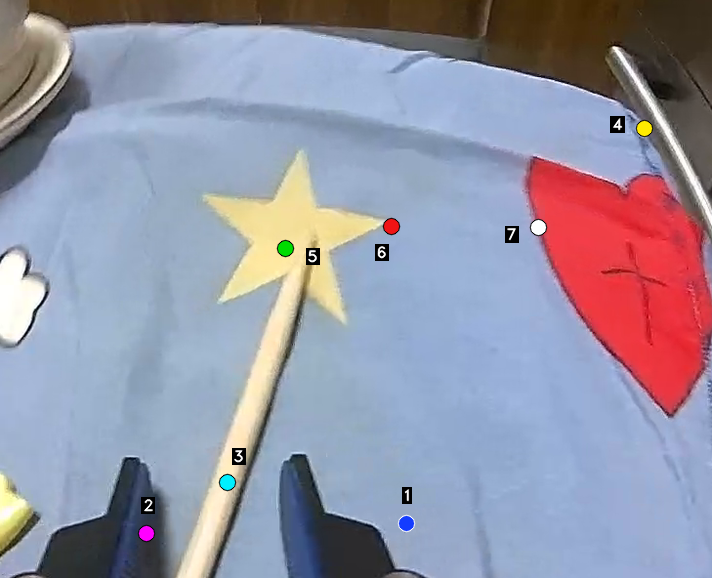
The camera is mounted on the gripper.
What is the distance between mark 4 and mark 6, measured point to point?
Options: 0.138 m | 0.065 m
0.138 m
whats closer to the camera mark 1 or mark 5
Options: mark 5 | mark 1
mark 1
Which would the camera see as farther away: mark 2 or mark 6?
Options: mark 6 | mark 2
mark 6
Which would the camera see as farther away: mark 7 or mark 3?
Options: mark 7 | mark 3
mark 7
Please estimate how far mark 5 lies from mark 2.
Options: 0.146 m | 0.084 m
0.084 m
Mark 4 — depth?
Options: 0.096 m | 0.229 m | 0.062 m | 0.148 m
0.229 m
